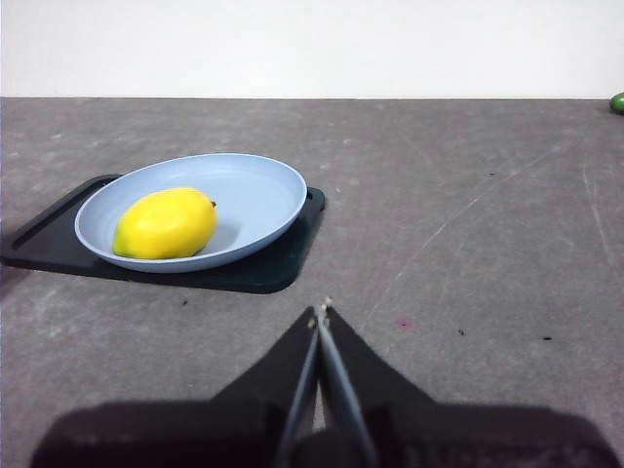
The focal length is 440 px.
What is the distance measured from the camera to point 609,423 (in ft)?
0.761

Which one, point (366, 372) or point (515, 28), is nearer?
point (366, 372)

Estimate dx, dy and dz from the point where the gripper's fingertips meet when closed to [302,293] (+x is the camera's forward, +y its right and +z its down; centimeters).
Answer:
(20.8, -1.4, 1.7)

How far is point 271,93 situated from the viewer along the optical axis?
0.771 metres

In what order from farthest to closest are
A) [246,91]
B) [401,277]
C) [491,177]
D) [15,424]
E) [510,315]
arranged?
[246,91], [491,177], [401,277], [510,315], [15,424]

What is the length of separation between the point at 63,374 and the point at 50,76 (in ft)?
2.427

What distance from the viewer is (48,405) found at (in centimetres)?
25.8

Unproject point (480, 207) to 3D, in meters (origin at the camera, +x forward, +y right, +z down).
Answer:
(0.427, 0.155, -0.025)

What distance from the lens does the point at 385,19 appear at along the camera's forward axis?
681 mm

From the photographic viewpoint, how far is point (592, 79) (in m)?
0.682

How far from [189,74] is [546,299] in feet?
2.247

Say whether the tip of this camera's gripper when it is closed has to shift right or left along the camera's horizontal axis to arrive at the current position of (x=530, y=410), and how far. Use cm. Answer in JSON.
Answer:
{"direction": "right", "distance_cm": 2.7}

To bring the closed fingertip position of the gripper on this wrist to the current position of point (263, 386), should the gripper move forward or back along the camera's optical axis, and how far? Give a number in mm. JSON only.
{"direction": "back", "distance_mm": 39}

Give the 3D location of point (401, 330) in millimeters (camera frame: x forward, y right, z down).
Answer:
(296, 55, 66)

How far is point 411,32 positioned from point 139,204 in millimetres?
534

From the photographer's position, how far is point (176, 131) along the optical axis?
652 mm

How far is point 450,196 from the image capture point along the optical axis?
0.447 meters

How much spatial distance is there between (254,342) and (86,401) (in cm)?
10.3

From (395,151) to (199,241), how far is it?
30.3 cm

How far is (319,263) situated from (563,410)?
0.194 m

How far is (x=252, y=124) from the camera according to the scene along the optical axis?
26.15 inches

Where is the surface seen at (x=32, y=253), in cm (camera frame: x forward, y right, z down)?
(38.1, -24.7, 1.8)

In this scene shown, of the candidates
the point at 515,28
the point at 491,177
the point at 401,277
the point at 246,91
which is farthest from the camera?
the point at 246,91

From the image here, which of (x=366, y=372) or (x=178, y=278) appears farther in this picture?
(x=178, y=278)

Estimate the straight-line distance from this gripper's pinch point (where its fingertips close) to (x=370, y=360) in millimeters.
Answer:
30

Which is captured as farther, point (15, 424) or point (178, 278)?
point (178, 278)

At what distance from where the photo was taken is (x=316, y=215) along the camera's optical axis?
1.365 feet
